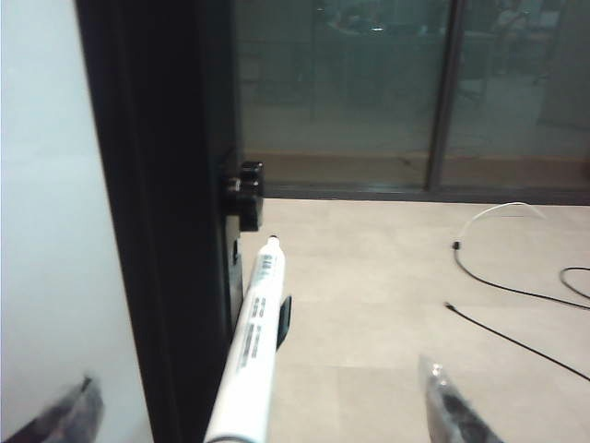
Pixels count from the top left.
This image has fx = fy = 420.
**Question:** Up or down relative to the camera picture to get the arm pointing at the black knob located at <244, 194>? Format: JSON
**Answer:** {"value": "up"}

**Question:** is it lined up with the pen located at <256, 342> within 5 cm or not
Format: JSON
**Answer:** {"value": true}

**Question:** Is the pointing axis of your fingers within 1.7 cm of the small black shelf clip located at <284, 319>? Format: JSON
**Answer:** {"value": false}

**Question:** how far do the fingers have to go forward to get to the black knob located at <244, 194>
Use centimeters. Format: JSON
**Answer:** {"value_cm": 4.7}

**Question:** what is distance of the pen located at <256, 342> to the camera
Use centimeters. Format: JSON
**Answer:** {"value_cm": 13.3}

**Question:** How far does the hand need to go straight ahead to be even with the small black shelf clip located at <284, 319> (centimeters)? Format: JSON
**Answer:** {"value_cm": 4.9}

